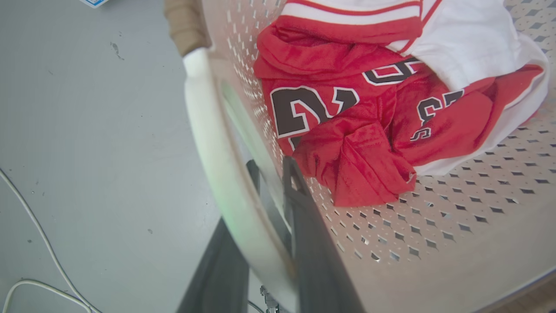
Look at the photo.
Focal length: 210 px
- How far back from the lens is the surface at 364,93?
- 18.6 cm
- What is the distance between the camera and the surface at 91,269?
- 49.6 cm
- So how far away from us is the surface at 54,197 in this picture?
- 45.5 cm
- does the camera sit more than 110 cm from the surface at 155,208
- no
